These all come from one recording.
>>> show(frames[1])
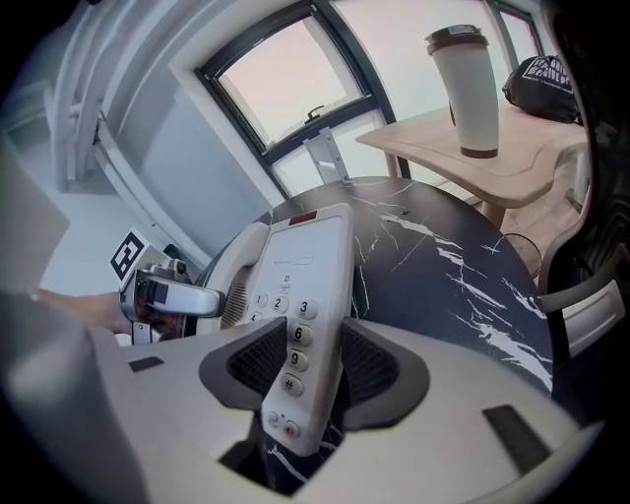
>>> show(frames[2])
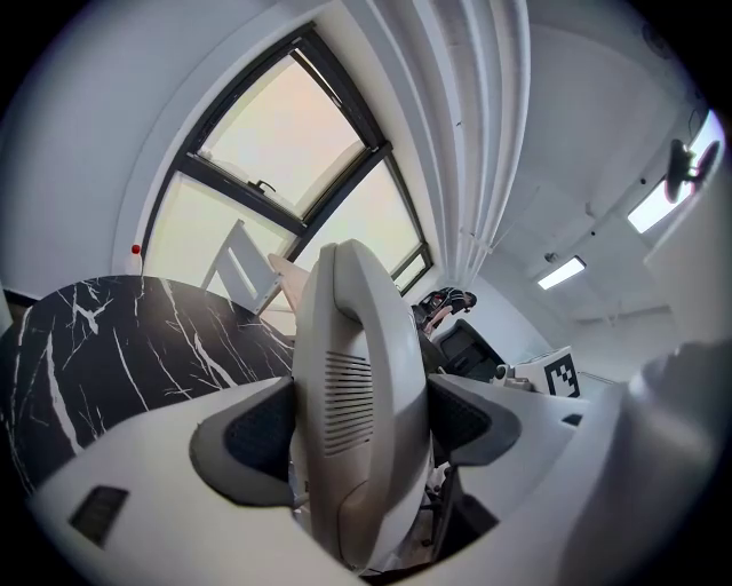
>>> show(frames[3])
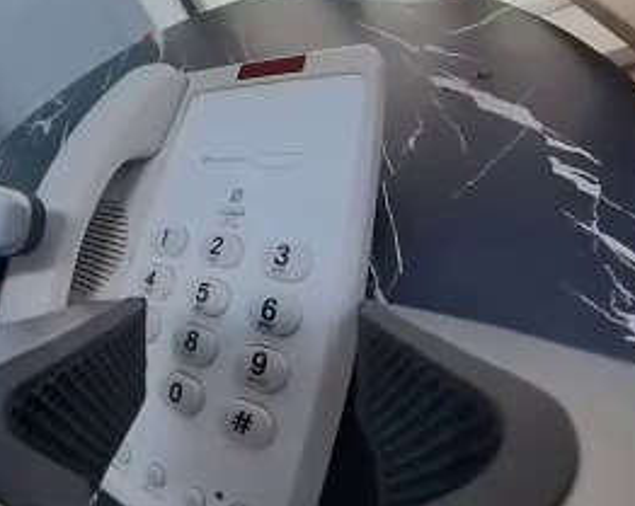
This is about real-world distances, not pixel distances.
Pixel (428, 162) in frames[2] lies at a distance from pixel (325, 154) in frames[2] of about 71.2 cm.
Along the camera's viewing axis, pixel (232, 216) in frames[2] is 81.3 cm out.
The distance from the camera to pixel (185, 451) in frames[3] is 12.5 cm.
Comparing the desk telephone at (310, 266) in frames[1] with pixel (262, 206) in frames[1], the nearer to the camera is the desk telephone at (310, 266) in frames[1].
